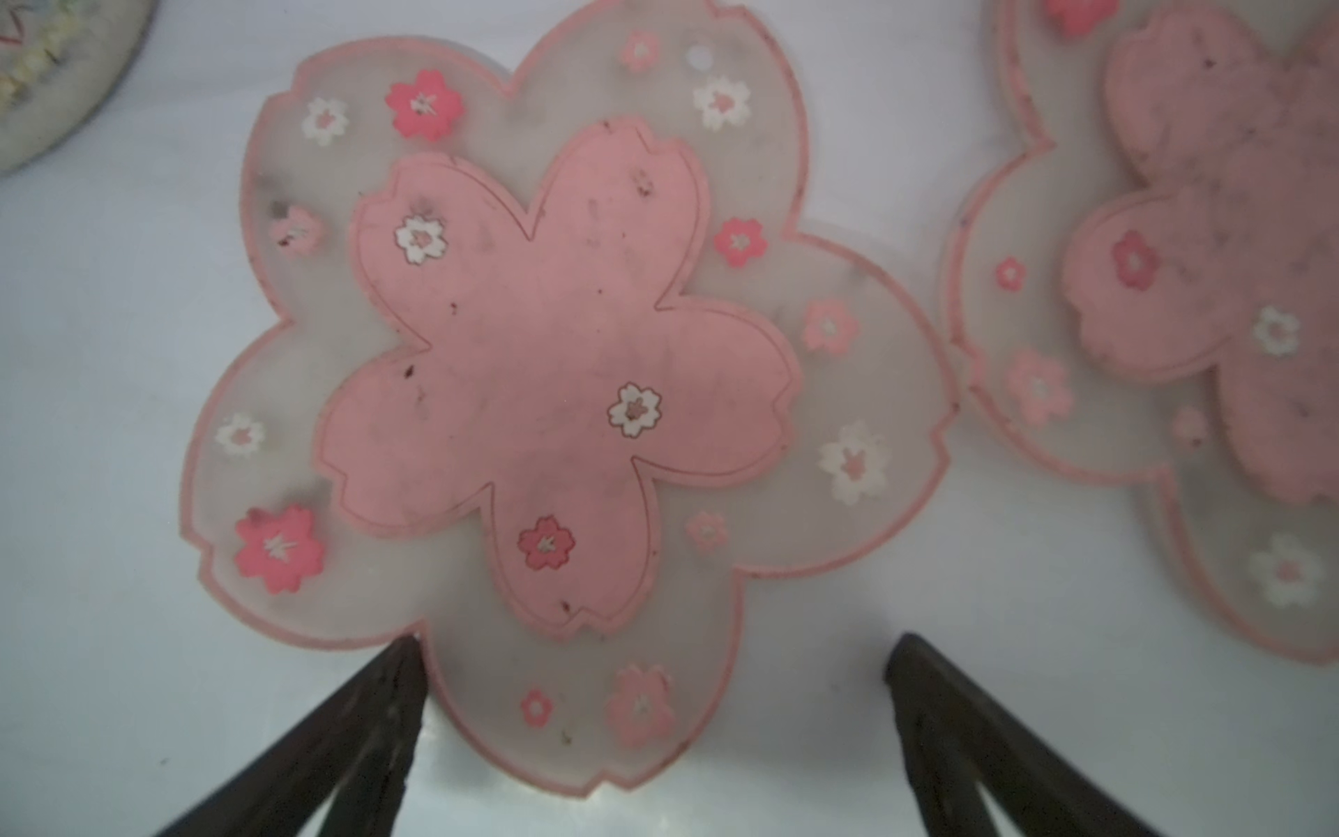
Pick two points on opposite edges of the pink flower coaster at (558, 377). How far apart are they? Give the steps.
Actual size ≈ 15.5 cm
Edges: (270, 635), (798, 94)
Apparent size = √((798 − 270)² + (635 − 94)²) = 756 px
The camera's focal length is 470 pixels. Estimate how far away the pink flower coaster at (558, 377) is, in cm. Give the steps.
Depth = focal length × actual size / apparent size = 470 × 15.5 / 756 = 9.6 cm
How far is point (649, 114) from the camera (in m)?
0.099
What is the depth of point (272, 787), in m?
0.060
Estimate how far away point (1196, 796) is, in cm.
9.5
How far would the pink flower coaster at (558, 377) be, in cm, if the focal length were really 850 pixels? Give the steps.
Depth = focal length × actual size / apparent size = 850 × 15.5 / 756 = 17.4 cm
